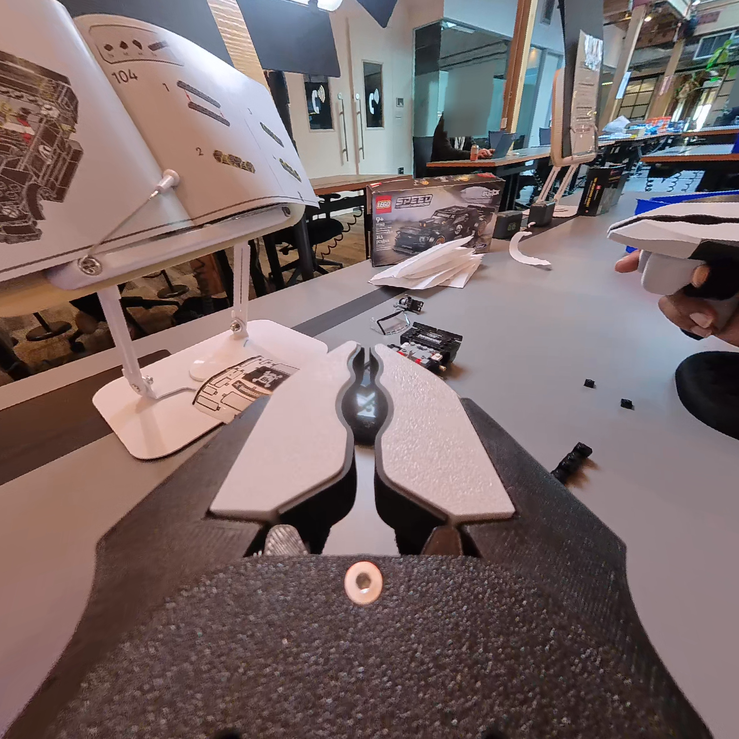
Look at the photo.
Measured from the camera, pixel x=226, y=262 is 183.4 cm away.
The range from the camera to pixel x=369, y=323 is 45.2 cm.
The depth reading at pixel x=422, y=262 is 51.5 cm.
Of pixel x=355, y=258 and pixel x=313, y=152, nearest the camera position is pixel x=355, y=258.
